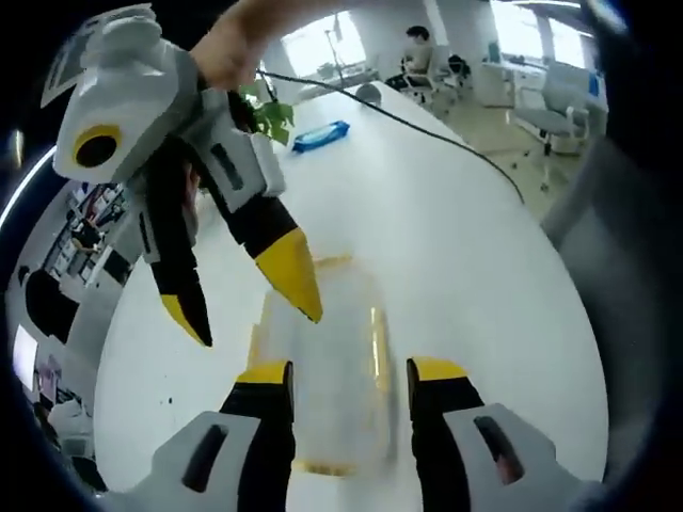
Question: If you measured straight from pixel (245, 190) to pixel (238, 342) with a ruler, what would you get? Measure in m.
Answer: 0.249 m.

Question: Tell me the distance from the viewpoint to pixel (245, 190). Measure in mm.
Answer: 89 mm.

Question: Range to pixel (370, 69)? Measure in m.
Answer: 2.355 m.

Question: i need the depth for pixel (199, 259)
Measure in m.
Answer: 0.426 m.

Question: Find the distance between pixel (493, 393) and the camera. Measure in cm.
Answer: 14.8 cm.

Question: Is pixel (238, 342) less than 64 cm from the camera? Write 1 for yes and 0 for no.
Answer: 1

